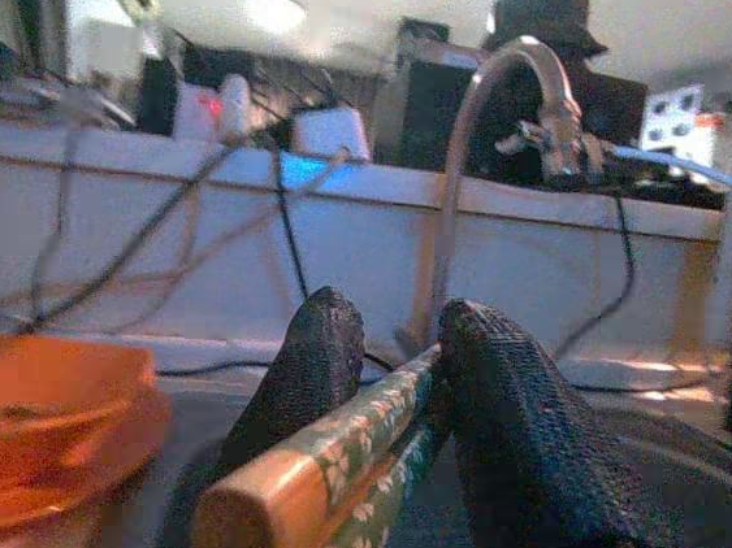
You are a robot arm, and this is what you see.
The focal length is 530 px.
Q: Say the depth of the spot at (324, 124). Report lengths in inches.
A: 19.6 inches
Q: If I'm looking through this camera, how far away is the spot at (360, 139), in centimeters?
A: 50.4 centimeters
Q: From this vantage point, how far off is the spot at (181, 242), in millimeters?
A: 499 millimeters
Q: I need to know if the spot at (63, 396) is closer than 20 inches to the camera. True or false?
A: True
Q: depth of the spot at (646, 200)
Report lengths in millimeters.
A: 589 millimeters
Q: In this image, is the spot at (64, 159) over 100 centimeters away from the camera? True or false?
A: False
